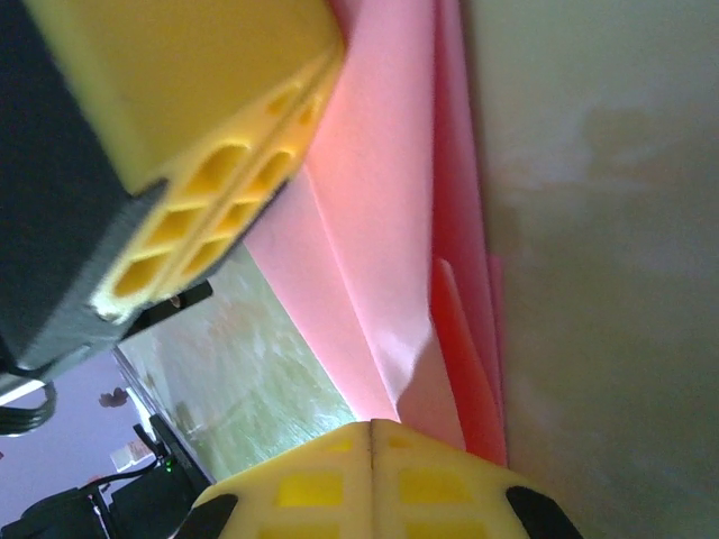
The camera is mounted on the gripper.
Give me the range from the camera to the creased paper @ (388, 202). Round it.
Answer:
8 cm
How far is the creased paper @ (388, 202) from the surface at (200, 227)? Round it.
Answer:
3 cm
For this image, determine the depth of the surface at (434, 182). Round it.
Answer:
7 cm
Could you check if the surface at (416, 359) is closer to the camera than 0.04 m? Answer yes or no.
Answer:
no
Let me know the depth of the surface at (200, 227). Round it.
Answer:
7 cm
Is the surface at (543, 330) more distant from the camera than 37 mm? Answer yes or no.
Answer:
yes
